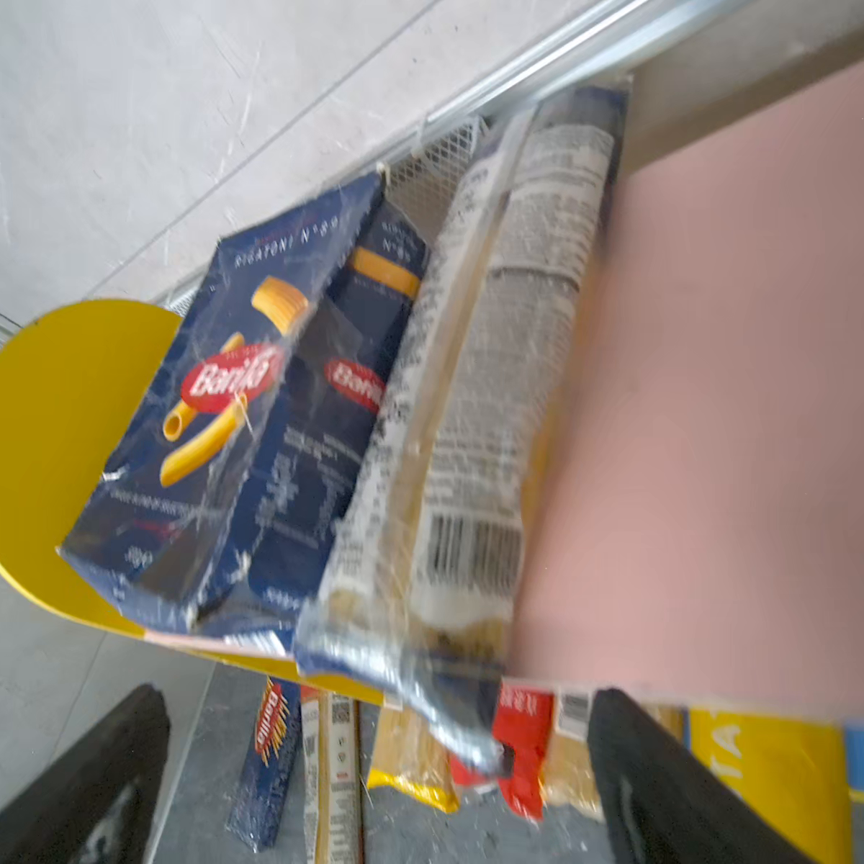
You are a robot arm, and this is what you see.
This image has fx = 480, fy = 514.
* **lateral and vertical end effector move to the red logo seen at (350, 376) (cm; count left and up as positive):** [1.2, 1.6]
* **distance from fingertips to the pink board seen at (821, 535) (cm):** 11.3
* **the red logo seen at (350, 376) z-depth (cm):** 20.0
